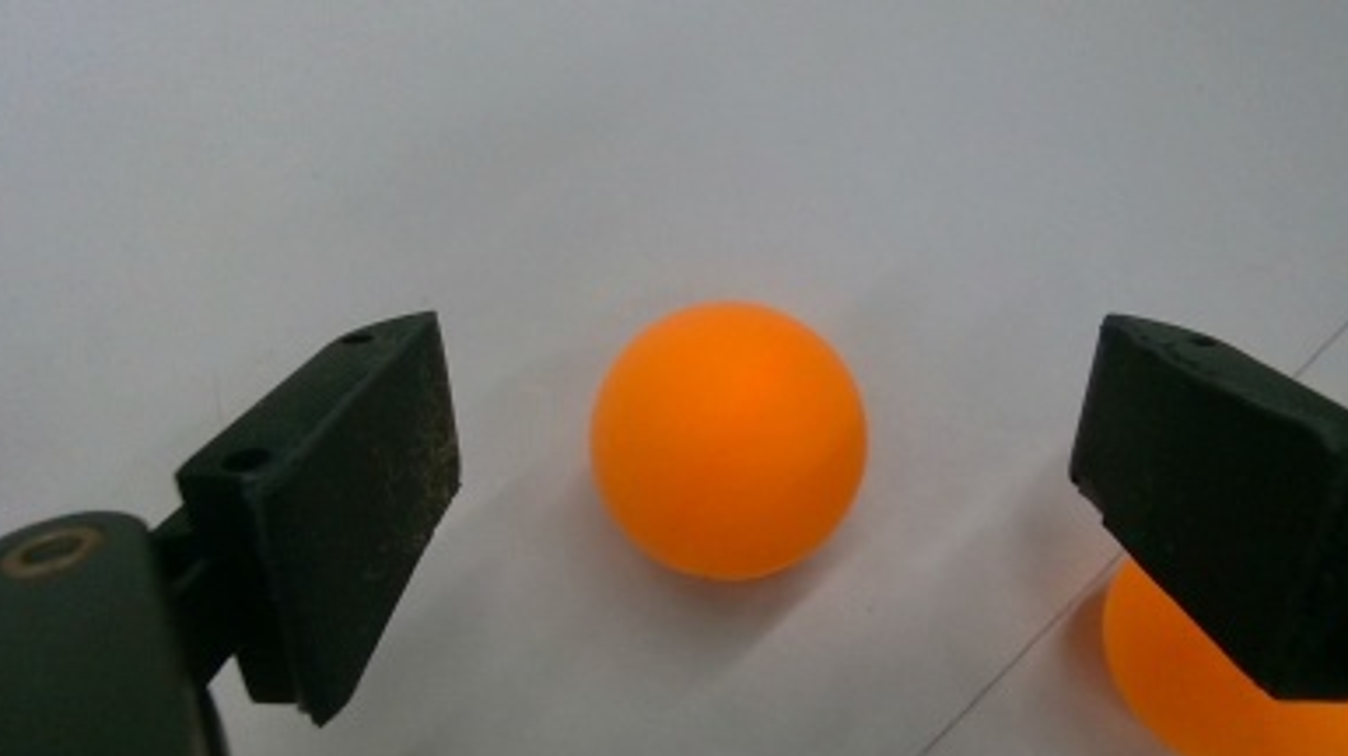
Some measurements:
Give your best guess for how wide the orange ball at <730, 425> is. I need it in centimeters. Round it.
4
